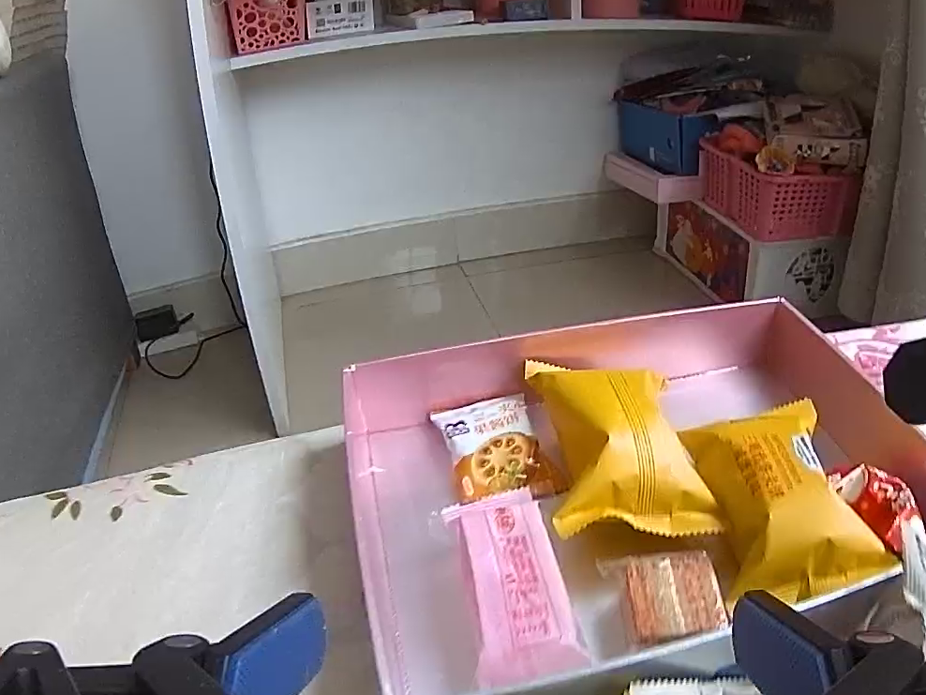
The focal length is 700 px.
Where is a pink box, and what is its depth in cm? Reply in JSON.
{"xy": [734, 361], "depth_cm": 40.5}
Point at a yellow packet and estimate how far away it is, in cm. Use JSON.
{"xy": [630, 471], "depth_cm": 28.5}
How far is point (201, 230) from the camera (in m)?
1.007
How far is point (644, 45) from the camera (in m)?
1.085
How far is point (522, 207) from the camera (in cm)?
122.6
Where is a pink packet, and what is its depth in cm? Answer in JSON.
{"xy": [526, 619], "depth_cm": 24.4}
